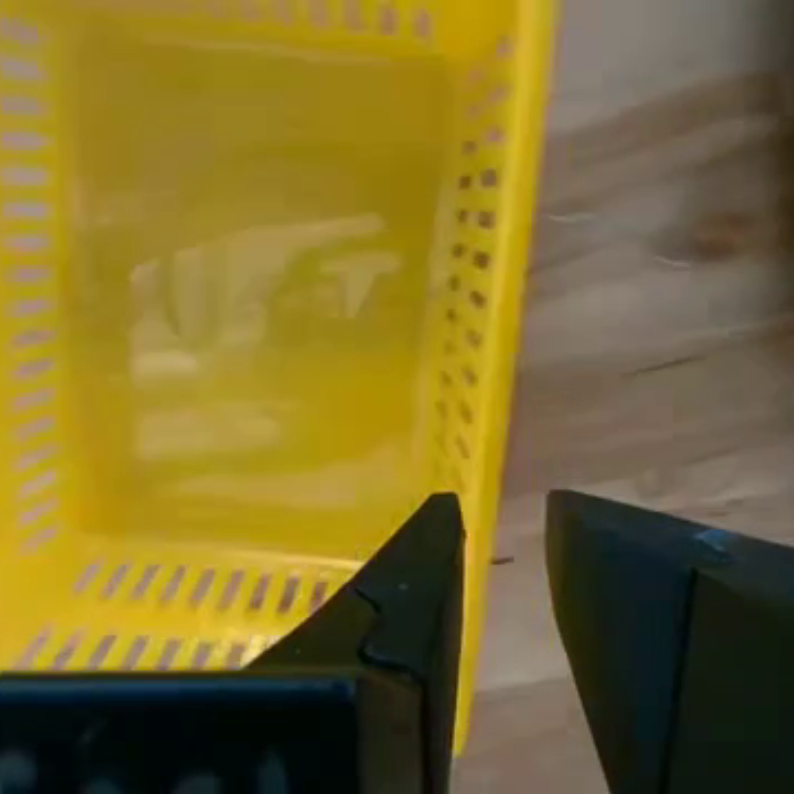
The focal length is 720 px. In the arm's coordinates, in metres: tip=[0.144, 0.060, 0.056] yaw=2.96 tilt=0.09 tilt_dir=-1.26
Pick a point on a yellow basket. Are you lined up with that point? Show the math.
Yellow basket: at (168, 208)
Going straight down, the gripper lands at: (489, 385)
Offset right in the image ≈ -0.080 m
Offset up in the image ≈ 0.044 m
Image right, in the arm's axes = (cos(yaw), sin(yaw)) = (cos(2.96), sin(2.96)) = (-0.984, 0.181)
Image up, in the arm's axes = (-sin(yaw), cos(yaw)) = (-0.181, -0.984)
Move = offset right × image right + offset up × image up = -0.080 × (-0.984, 0.181) + 0.044 × (-0.181, -0.984) = (0.071, -0.058) m
New position = tip + move = (0.144, 0.060) + (0.071, -0.058) = (0.215, 0.002) m
Length of the move = √(0.071² + (-0.058)²) = 0.092 m
Lined up (within 0.02 m)? 0.092 ≥ 0.02, so no
